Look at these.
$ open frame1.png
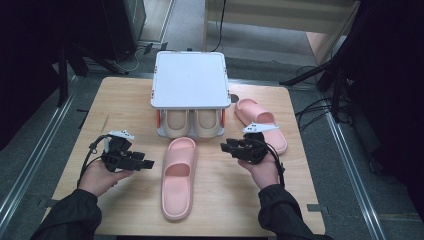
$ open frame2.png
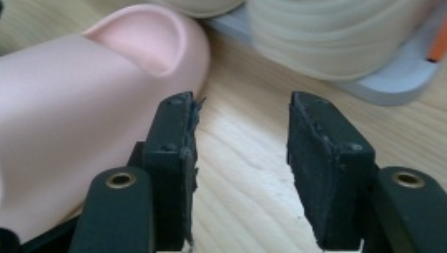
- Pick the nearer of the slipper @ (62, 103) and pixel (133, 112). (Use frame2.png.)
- the slipper @ (62, 103)
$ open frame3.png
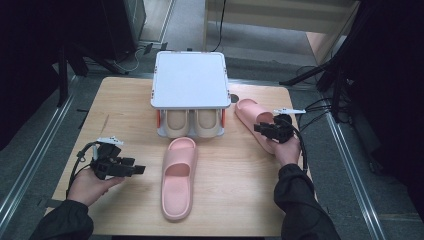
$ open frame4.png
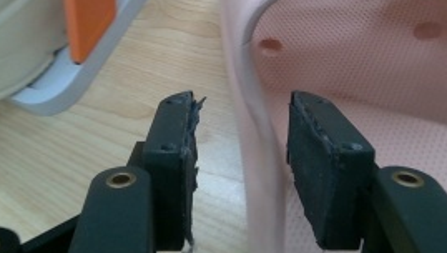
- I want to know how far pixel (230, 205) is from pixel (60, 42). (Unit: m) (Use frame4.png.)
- 0.131 metres
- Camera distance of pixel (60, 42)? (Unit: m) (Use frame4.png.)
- 0.197 metres
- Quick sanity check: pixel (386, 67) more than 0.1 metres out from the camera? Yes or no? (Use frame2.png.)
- yes
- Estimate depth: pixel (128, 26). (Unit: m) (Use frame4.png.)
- 0.216 metres
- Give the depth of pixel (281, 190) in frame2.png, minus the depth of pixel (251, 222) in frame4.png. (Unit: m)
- 0.051 metres
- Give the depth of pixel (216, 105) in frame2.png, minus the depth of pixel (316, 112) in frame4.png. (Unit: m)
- 0.137 metres
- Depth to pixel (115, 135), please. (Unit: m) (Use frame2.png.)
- 0.197 metres
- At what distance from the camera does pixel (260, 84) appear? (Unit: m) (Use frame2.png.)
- 0.229 metres
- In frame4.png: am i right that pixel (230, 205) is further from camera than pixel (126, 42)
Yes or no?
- no
